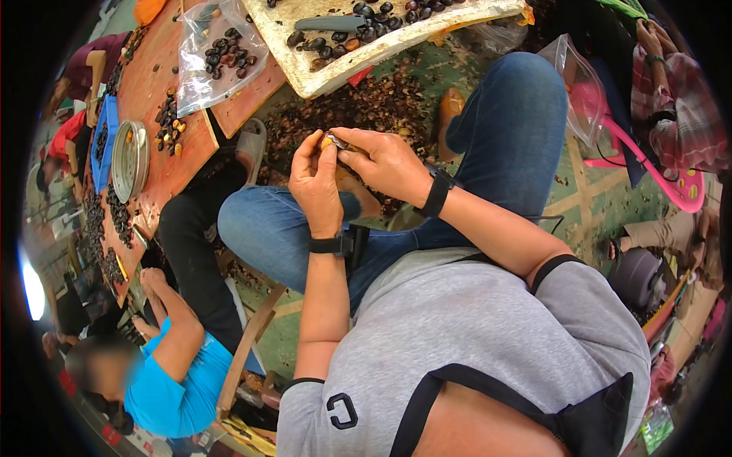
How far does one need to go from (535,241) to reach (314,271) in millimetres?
315

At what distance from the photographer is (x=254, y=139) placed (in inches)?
26.56

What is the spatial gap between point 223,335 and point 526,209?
0.771 metres

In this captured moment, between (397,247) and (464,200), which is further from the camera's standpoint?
(397,247)

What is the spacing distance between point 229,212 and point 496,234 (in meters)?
0.421

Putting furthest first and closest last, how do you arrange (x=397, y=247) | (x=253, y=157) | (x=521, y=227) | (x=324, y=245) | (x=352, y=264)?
(x=253, y=157)
(x=397, y=247)
(x=352, y=264)
(x=324, y=245)
(x=521, y=227)

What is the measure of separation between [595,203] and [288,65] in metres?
1.142

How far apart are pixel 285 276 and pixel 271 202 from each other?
132 mm

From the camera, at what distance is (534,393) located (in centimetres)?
12.2

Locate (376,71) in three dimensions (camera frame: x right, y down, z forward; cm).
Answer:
(-1.8, -50.2, 61.6)

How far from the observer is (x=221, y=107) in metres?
0.349

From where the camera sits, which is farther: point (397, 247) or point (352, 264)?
point (397, 247)

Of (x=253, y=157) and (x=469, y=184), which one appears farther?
(x=253, y=157)

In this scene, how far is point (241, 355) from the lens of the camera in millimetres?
520

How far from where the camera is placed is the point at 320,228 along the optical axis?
312mm

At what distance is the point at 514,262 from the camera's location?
28.0cm

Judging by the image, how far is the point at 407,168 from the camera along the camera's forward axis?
26.7 cm

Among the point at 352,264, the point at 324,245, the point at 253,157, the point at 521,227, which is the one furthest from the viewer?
the point at 253,157

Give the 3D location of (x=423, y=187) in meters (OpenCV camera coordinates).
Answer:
(0.049, -0.051, 0.271)

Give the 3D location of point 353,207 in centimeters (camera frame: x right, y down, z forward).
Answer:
(-7.6, -6.2, 62.9)

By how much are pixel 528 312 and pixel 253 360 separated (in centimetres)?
80.2

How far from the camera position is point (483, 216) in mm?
275

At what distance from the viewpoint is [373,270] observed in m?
0.417
